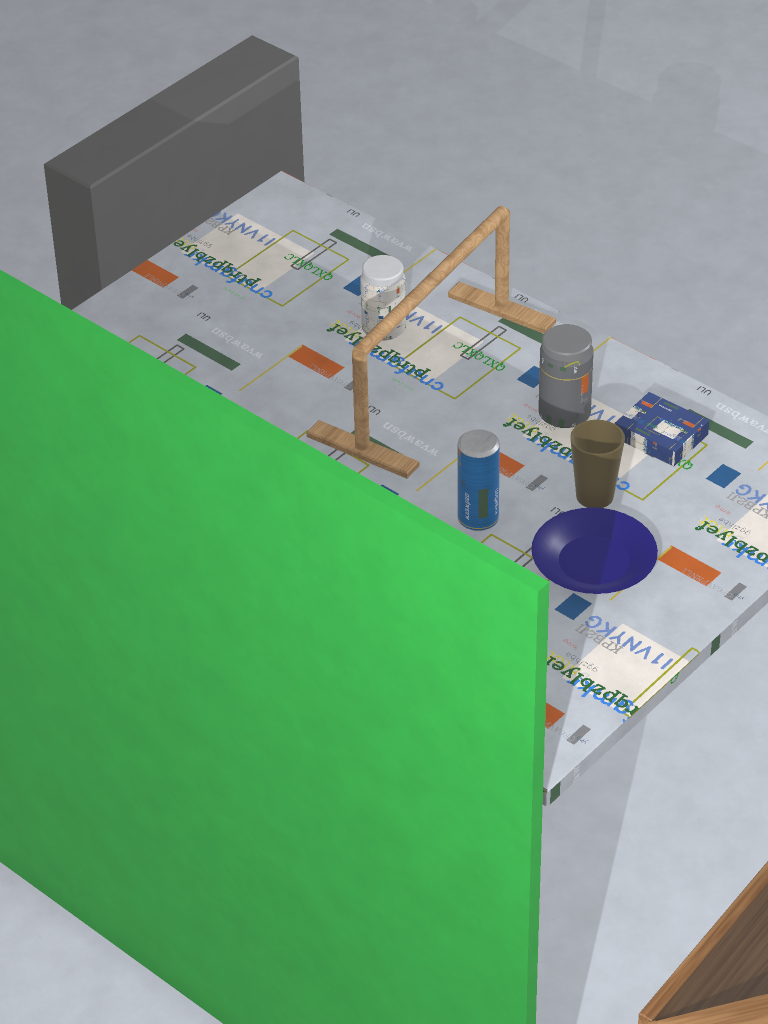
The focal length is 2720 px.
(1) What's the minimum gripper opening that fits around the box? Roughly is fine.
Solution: roughly 0.1 m
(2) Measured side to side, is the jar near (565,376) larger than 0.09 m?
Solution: No.
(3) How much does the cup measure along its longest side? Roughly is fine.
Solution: Maybe 0.1 m.
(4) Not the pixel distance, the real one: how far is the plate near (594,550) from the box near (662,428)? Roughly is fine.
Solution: roughly 0.2 m
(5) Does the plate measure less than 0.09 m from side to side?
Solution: No.
